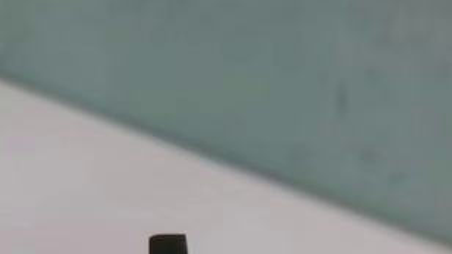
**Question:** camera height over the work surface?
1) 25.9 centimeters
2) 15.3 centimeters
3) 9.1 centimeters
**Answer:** 2) 15.3 centimeters

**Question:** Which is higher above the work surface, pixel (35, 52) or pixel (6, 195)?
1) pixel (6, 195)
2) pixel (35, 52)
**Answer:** 2) pixel (35, 52)

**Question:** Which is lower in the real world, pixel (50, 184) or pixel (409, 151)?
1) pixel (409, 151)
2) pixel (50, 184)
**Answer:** 2) pixel (50, 184)

